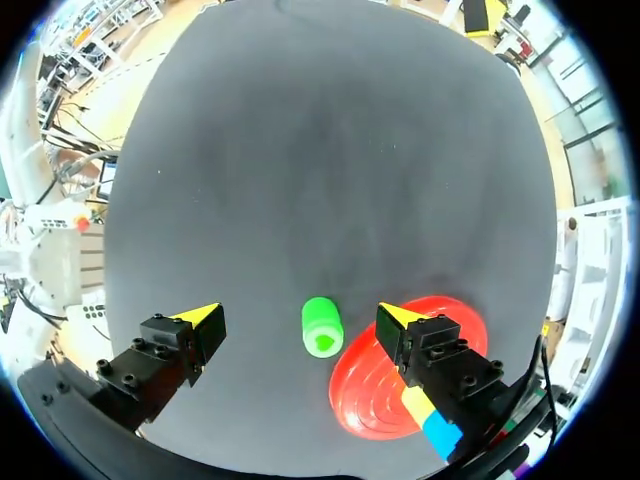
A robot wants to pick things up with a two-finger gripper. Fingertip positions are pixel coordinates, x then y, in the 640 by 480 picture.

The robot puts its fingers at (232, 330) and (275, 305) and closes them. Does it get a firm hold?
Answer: No

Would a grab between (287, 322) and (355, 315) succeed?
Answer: Yes

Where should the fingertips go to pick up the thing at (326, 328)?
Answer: [[288, 320], [353, 317]]

